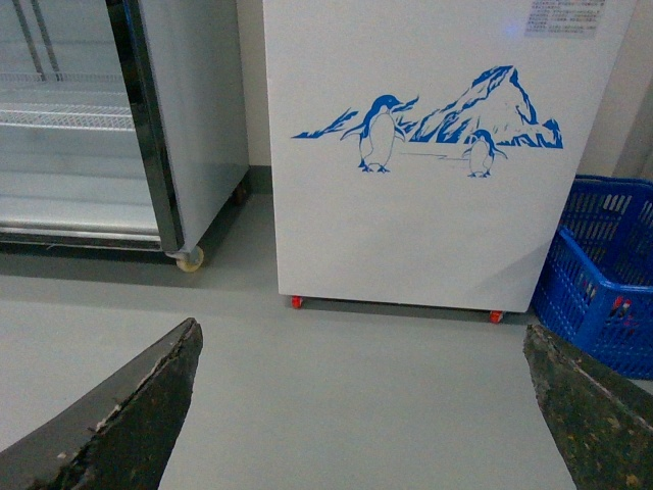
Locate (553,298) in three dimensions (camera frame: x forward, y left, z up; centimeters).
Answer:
(78.9, -44.3, -9.2)

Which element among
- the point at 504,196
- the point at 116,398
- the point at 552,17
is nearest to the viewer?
the point at 116,398

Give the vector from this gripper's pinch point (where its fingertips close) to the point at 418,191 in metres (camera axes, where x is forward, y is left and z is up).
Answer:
(0.593, -0.149, 0.123)

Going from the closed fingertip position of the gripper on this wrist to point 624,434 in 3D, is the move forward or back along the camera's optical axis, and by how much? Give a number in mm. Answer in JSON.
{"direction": "back", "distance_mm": 31}

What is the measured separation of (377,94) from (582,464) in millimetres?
607

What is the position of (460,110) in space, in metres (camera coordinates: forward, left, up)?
(0.619, -0.205, 0.214)

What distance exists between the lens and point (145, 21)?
0.639 meters

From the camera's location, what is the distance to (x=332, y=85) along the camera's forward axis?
24.31 inches

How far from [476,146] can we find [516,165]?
0.076m

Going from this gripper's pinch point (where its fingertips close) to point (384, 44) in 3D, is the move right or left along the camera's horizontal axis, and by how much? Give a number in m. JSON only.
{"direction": "right", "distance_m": 0.075}

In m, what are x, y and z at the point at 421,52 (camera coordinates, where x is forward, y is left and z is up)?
(0.582, -0.138, 0.286)

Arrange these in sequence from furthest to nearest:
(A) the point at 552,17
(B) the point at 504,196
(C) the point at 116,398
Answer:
(B) the point at 504,196 → (A) the point at 552,17 → (C) the point at 116,398

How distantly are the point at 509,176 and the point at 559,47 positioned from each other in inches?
7.61

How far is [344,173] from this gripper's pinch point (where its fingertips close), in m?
0.608

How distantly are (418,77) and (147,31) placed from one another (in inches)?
17.18

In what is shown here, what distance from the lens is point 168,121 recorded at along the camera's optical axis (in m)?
0.736

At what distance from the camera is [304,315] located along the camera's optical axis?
2.827ft

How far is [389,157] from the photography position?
671 mm

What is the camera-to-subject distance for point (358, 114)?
638 millimetres

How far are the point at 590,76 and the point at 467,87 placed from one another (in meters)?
0.169

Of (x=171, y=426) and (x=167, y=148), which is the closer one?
(x=171, y=426)

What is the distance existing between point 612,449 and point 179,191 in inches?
31.94

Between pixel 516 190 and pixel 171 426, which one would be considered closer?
pixel 171 426

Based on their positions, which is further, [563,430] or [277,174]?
[277,174]

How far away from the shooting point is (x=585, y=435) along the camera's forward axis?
3.12 inches

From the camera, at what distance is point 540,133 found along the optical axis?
62.4 cm

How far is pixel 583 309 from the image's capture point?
70.5cm
